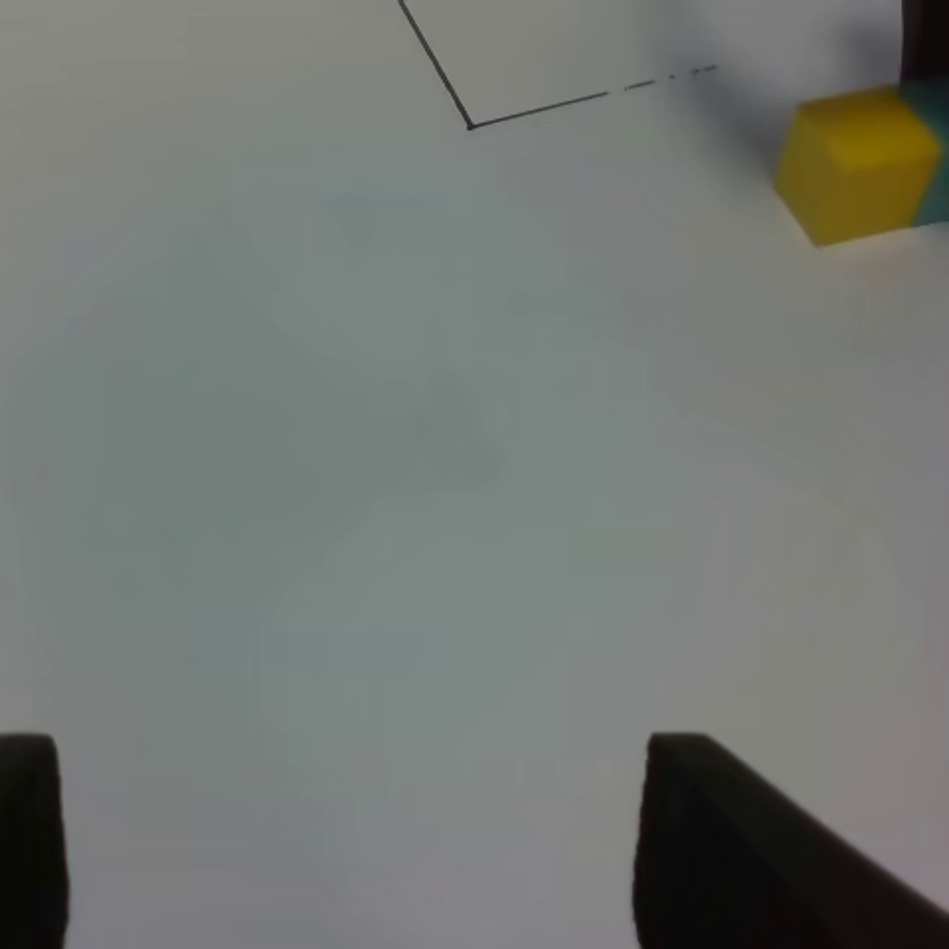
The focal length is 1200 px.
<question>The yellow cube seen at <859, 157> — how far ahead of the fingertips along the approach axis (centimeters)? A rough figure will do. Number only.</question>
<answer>37</answer>
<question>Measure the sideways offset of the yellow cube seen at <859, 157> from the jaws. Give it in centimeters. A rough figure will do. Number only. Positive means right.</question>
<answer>20</answer>
